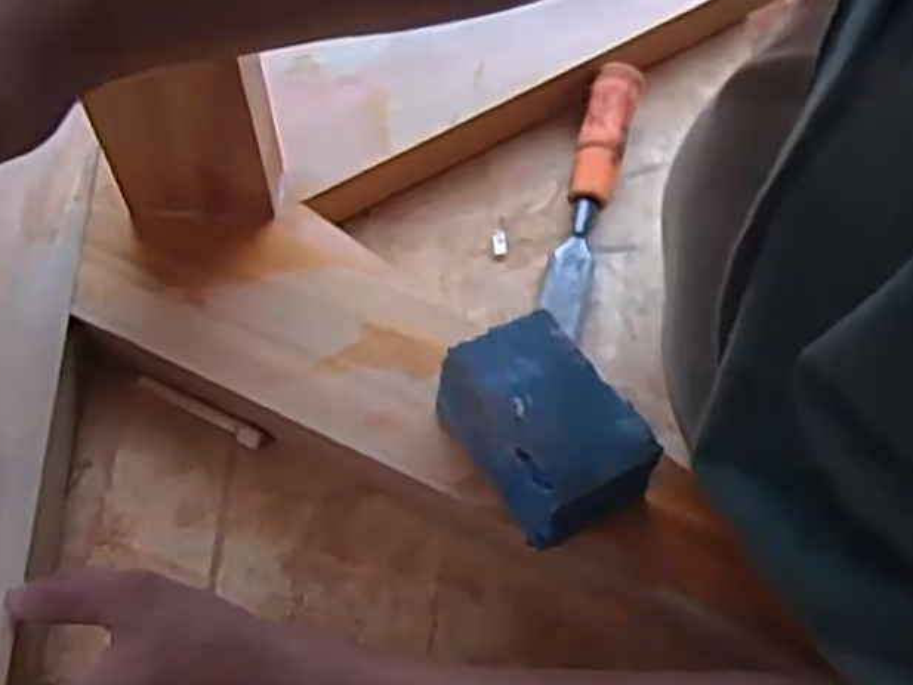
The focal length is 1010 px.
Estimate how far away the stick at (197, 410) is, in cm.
50.9
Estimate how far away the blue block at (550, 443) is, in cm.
43.5
